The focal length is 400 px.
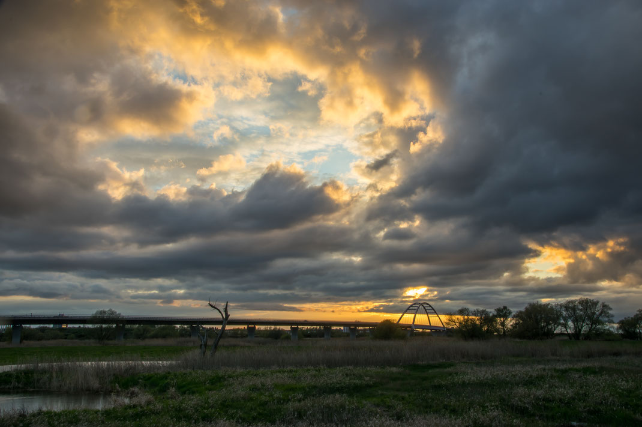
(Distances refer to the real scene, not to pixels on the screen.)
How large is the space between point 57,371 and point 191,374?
12199 millimetres

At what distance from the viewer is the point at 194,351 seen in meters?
43.1

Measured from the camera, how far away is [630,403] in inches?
682

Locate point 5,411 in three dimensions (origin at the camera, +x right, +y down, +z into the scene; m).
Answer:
(-13.83, 8.67, 17.48)

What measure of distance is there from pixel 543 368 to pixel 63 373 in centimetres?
3675

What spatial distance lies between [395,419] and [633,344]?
202 feet

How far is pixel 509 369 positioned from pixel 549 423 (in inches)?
596

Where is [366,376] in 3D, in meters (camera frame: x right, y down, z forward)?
(3.15, 11.18, 27.38)

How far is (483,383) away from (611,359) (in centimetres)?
2572

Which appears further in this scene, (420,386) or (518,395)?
(420,386)

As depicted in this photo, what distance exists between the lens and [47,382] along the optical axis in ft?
102

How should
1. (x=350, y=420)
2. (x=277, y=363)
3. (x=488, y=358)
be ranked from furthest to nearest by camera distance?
(x=488, y=358)
(x=277, y=363)
(x=350, y=420)

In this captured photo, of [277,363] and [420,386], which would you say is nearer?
[420,386]

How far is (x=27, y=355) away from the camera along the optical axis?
168 feet

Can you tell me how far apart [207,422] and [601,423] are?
15348 millimetres

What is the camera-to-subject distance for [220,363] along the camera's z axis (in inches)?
1407

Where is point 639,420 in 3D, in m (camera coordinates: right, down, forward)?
(12.23, 7.93, 15.34)

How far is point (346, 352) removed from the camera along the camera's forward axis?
1542 inches

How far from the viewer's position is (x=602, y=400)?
1784 centimetres

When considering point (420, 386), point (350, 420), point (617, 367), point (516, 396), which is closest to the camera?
point (350, 420)

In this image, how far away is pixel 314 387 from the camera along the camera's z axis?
23.2 meters

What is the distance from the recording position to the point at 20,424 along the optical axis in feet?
49.5

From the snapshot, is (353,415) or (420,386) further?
(420,386)
